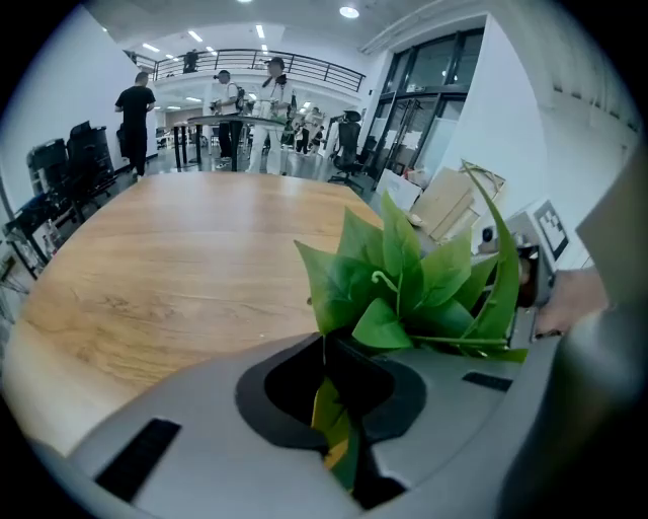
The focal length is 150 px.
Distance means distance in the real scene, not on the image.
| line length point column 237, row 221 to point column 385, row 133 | 5051 mm |
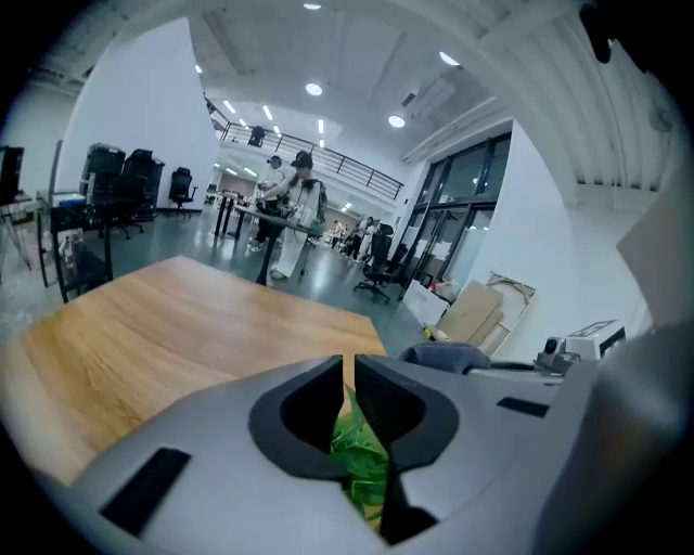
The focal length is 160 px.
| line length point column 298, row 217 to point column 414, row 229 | 4428 mm |
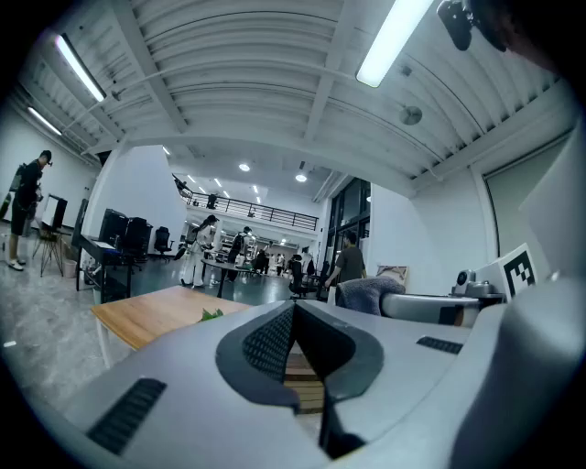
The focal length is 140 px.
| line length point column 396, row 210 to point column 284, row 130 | 2431 mm |
